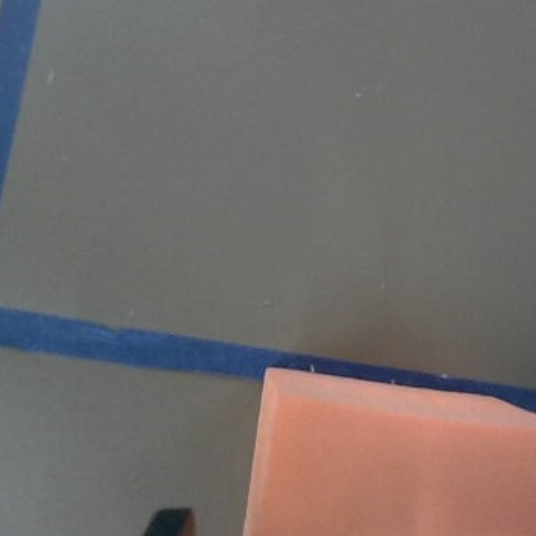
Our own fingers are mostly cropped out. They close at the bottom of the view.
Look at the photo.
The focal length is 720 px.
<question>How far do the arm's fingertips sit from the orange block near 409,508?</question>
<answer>31 millimeters.</answer>
